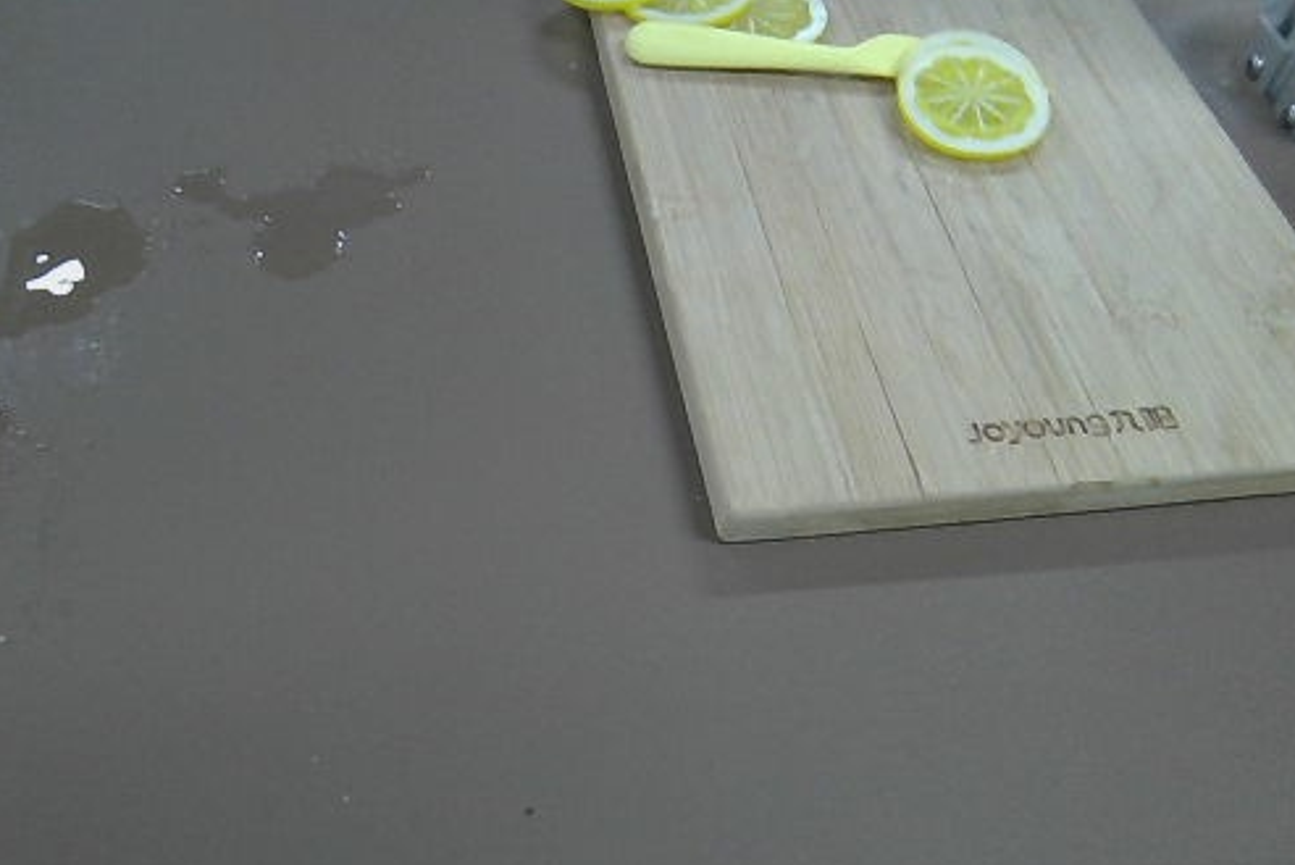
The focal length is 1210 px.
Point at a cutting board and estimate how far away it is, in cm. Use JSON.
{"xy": [925, 337], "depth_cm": 42.5}
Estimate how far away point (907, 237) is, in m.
0.454
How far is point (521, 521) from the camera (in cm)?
40.3
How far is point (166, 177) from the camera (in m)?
0.508
